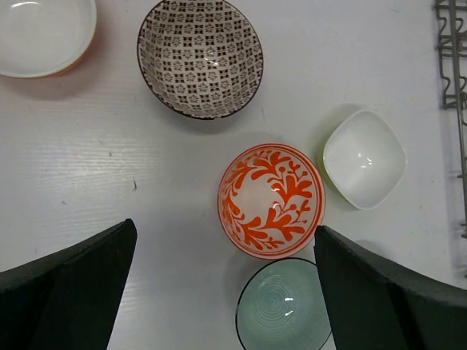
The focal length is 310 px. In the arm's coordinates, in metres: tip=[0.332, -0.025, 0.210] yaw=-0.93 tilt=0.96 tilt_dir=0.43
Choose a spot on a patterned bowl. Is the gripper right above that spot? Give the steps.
Patterned bowl: pixel (201, 61)
Spot straight below the gripper: (178, 216)
Gap right in the image ≈ 0.016 m
Gap up in the image ≈ 0.160 m
Image right, in the arm's axes = (cos(yaw), sin(yaw)) = (cos(-0.93), sin(-0.93)) = (0.598, -0.802)
Image up, in the arm's axes = (-sin(yaw), cos(yaw)) = (0.802, 0.598)
Move = gap right · image right + gap up · image up = 0.016 · (0.598, -0.802) + 0.160 · (0.802, 0.598) = (0.138, 0.083) m
Target = tip + move = (0.332, -0.025) + (0.138, 0.083) = (0.470, 0.058) m
Length of the move = √(0.138² + 0.083²) = 0.161 m
Lined up (within 0.02 m)? 0.161 ≥ 0.02, so no
